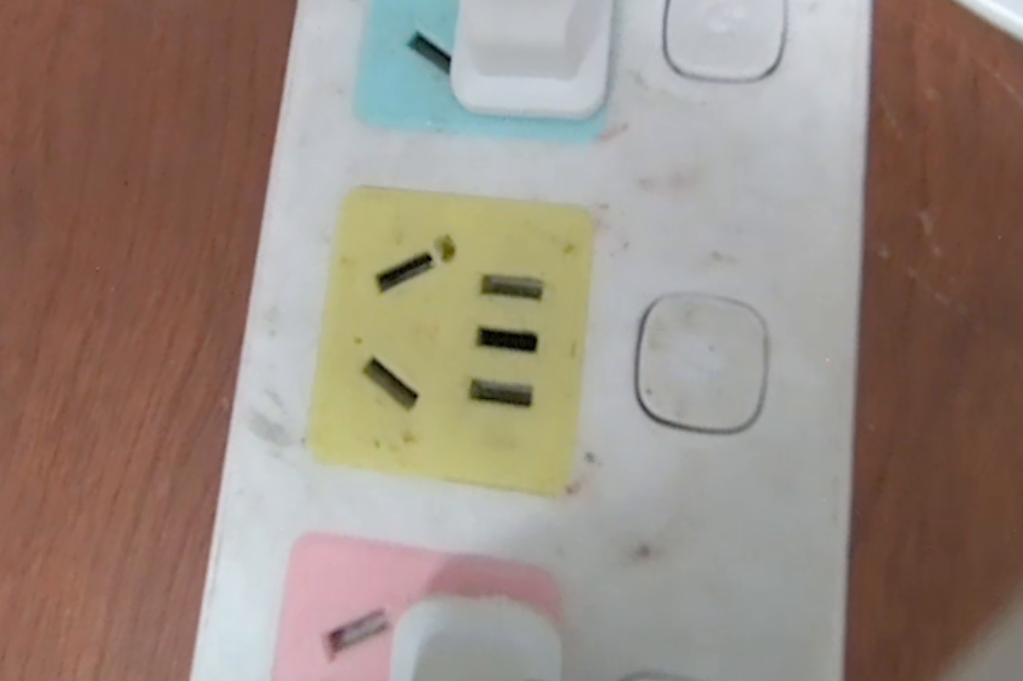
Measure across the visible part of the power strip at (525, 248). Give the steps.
Real size ~ 7.9 cm
Endpoints: (266, 210), (856, 298)
Size in pixels = sqrt((856 - 266)**2 + (298 - 210)**2) = 597 px
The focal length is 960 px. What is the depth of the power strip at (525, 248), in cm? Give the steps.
Distance = focal length * real size / size in pixels = 960 * 7.9 / 597 = 12.7 cm
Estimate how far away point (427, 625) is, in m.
0.11
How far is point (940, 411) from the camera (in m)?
0.14
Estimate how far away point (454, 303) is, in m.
0.13
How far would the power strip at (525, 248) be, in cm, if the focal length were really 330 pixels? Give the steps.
Distance = focal length * real size / size in pixels = 330 * 7.9 / 597 = 4.4 cm
